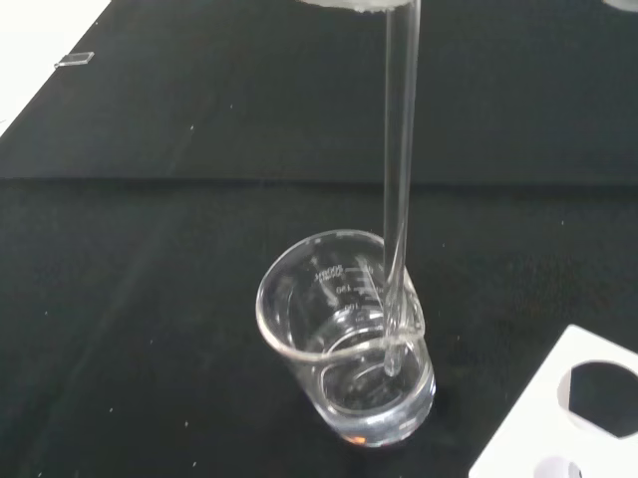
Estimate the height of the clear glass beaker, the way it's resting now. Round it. 10 cm.
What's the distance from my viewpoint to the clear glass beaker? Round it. 31 cm.
